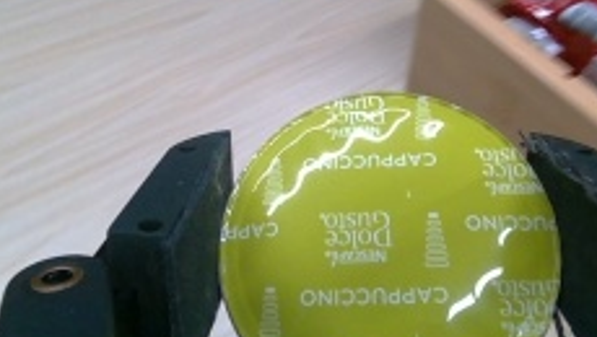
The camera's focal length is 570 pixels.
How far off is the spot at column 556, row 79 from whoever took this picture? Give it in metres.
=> 0.218 m
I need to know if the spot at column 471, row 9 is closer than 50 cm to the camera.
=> Yes
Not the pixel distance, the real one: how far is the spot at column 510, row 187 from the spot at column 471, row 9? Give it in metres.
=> 0.189 m
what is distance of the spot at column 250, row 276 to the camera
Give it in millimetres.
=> 79 mm
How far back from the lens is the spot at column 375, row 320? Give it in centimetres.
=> 7.5 cm
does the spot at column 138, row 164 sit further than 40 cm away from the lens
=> No
